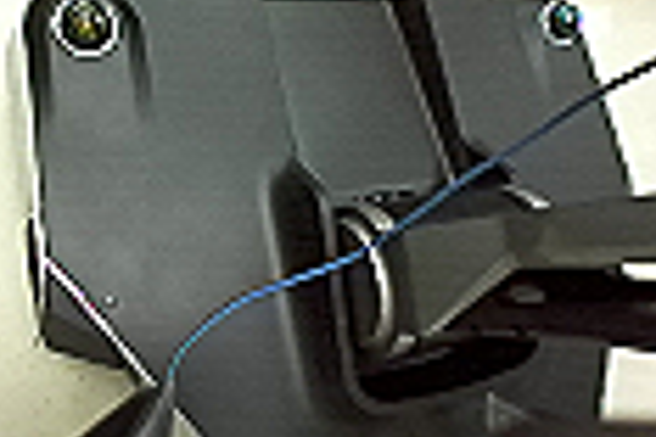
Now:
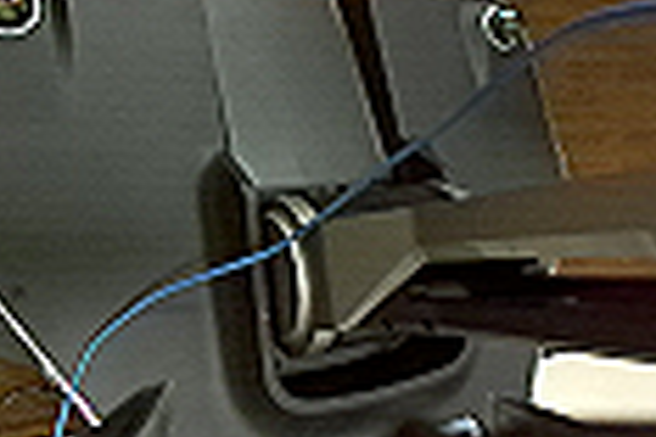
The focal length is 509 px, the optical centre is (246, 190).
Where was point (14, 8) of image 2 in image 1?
[95, 30]
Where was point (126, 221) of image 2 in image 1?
[205, 231]
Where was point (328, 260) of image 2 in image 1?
[411, 267]
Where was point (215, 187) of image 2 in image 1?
[288, 196]
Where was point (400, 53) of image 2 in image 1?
[459, 56]
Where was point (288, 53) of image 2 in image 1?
[347, 60]
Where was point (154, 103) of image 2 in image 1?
[225, 117]
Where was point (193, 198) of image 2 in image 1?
[266, 208]
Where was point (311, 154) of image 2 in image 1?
[373, 159]
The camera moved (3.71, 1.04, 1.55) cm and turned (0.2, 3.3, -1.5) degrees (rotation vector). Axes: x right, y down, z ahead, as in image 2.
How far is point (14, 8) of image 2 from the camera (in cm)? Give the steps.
Same point in image 1: (95, 30)
Lens distortion: small
With the camera's turn undone = (95, 30) rotated by (-0.2, -3.3, 1.5) degrees = (67, 25)
Shift in x = 67 − 14 = 53 px
Pixels from centre = 67 − 246 = -179 px
Depth = (focal length × move right − pixels from centre × move ahead) / shift = (509 × 3.71 − (-179) × 1.55) / 53 = (1888.39 − (-277.45)) / 53 = 2165.84 / 53 = 40.9 cm
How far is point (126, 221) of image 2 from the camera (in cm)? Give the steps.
Same point in image 1: (205, 231)
Lens distortion: small
With the camera's turn undone = (205, 231) rotated by (-0.2, -3.3, 1.5) degrees = (174, 232)
Shift in x = 174 − 126 = 48 px
Pixels from centre = 174 − 246 = -72 px
Depth = (focal length × move right − pixels from centre × move ahead) / shift = (509 × 3.71 − (-72) × 1.55) / 48 = (1888.39 − (-111.6)) / 48 = 1999.99 / 48 = 41.7 cm
